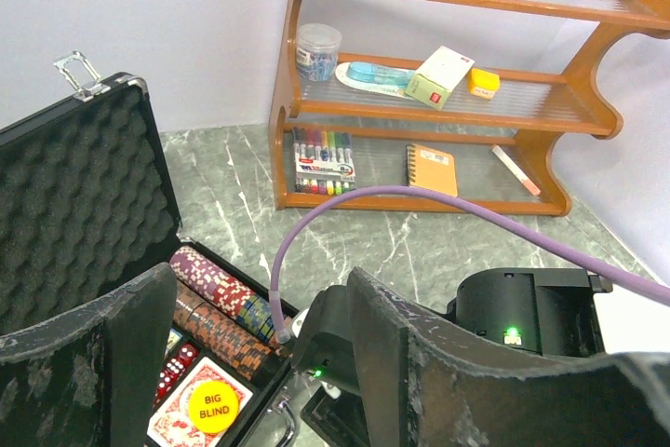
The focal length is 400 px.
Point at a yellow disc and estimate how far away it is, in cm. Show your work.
Position in the image: (213, 404)
Edges: (188, 407), (238, 407)
Span in the image = 238 - 188 = 50 px
Real span: about 4.9 cm
Distance from the camera = focal length * real span / span in the image = 400 * 4.9 / 50 = 39.2 cm
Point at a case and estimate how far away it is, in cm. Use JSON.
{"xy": [33, 219], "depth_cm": 34.4}
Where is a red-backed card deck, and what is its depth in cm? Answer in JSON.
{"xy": [167, 419], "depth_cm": 38.6}
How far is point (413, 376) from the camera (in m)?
0.078
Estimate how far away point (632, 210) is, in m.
0.690
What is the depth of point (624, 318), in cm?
18.3
